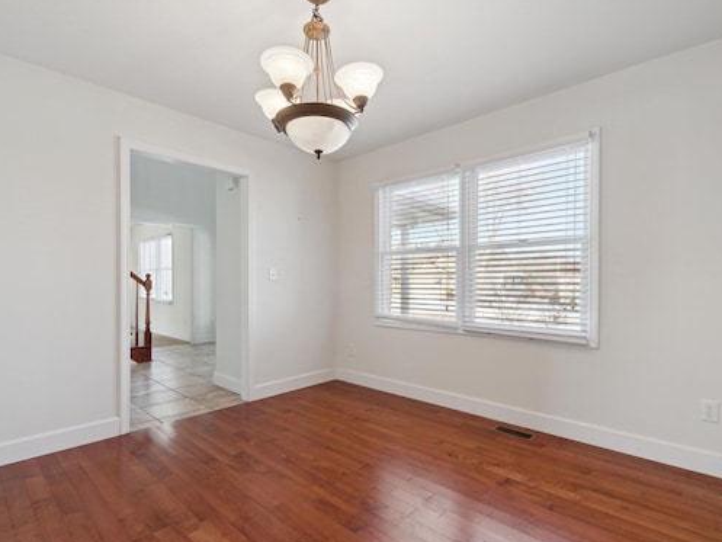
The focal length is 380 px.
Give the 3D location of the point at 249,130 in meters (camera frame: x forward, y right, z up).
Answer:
(3.72, -1.07, 1.35)

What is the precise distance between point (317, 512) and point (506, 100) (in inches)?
126

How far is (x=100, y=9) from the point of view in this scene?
83.2 inches

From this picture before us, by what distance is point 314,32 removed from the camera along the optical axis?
198 centimetres

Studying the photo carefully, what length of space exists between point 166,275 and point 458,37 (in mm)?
8235

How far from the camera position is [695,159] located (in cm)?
236

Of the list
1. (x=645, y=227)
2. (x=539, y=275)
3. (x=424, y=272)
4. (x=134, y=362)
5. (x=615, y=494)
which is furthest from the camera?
(x=134, y=362)

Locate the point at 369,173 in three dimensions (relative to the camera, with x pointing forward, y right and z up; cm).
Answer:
(433, 10, 110)

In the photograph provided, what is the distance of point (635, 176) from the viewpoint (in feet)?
8.46

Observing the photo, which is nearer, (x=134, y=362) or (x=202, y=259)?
(x=134, y=362)

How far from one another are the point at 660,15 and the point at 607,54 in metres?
0.37

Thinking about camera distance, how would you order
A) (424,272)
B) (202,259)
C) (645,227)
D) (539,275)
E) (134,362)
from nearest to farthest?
(645,227), (539,275), (424,272), (134,362), (202,259)

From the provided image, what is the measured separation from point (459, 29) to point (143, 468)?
130 inches

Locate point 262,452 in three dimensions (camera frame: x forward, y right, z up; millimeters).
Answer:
(2633, -684, -1265)

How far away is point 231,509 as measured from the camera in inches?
77.7

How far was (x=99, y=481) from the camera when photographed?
2248 mm

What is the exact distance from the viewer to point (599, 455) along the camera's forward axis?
8.31ft

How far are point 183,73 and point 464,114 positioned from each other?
2.24 m

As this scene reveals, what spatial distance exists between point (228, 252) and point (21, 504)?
2636 mm

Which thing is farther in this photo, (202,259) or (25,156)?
(202,259)

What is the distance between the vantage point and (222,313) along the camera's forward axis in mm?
4302

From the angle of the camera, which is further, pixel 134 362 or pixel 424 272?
pixel 134 362

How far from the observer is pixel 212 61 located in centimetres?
258
